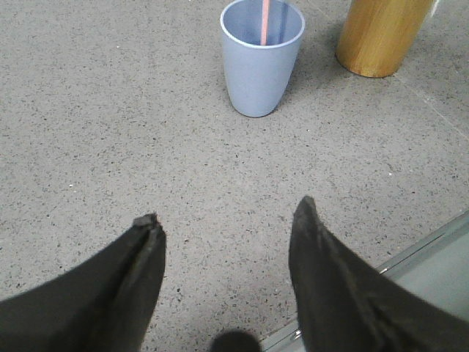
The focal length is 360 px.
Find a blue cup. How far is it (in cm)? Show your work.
Location: (258, 70)
Edge pixels: (223, 58), (295, 58)
Size in pixels = 295 - 223 = 72 px
Physical size ~ 6.9 cm
Depth = focal length * physical size / size in pixels = 360 * 6.9 / 72 = 34.5 cm
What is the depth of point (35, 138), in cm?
37.9
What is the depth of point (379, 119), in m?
0.41
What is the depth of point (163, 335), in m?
0.28
